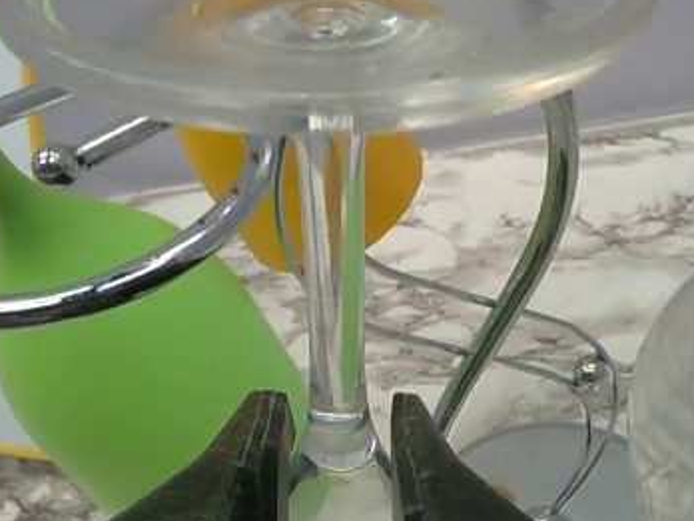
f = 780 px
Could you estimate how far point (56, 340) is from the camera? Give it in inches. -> Depth: 7.7 inches.
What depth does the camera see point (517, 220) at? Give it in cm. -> 55.8 centimeters, roughly.
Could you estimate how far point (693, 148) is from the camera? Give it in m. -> I'd say 0.556 meters.
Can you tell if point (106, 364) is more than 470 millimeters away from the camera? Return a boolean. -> False
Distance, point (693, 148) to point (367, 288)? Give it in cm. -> approx 25.3 centimeters
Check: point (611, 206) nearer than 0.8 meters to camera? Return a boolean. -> True
